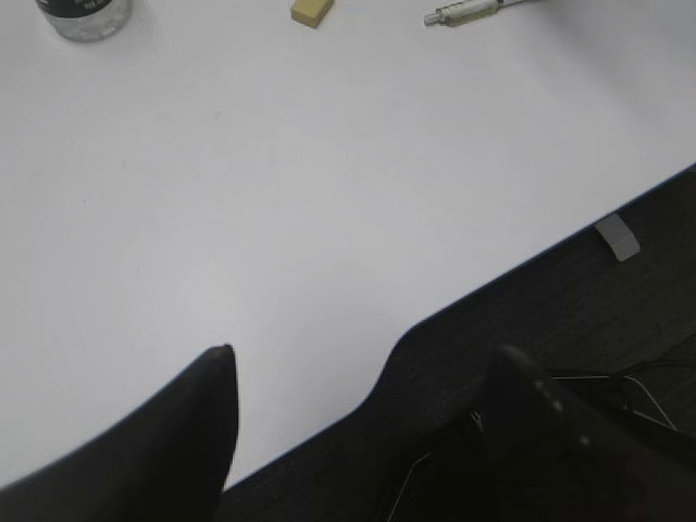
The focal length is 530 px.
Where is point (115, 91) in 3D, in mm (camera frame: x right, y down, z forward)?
(-164, -106, 381)

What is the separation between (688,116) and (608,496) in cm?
39.9

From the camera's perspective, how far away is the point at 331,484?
91.7cm

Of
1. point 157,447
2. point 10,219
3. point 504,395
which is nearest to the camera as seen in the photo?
point 157,447

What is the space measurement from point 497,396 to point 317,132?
0.289 metres

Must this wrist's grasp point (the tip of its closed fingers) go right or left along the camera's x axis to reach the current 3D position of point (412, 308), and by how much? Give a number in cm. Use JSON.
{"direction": "right", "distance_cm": 3.7}

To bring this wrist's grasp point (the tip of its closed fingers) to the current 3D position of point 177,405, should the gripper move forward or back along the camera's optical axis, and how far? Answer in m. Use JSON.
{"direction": "back", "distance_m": 0.030}

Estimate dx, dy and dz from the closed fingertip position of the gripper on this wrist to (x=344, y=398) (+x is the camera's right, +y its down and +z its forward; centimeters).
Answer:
(-0.4, 5.8, 18.5)

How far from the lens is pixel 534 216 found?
1.152 feet

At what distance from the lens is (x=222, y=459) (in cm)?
10.9

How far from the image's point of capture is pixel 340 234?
1.126 ft

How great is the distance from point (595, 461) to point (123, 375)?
0.941ft

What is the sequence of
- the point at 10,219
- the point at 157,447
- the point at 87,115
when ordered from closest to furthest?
1. the point at 157,447
2. the point at 10,219
3. the point at 87,115

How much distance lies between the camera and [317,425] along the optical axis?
30.1 cm

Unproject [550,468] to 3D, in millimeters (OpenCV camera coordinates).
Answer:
(32, 36, 85)

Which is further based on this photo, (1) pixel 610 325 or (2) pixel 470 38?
(1) pixel 610 325

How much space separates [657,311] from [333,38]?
0.926m

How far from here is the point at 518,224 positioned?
13.73 inches

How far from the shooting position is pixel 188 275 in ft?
1.083

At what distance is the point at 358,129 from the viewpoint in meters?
0.373

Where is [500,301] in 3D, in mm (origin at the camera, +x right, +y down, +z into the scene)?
(298, 118, 1046)

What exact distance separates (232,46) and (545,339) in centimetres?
83.8

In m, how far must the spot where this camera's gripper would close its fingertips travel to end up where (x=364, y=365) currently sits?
0.196

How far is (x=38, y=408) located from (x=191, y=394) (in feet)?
0.848

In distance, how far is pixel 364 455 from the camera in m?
0.937

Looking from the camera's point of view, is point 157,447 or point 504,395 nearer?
point 157,447

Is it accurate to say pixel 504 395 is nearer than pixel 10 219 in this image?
Yes
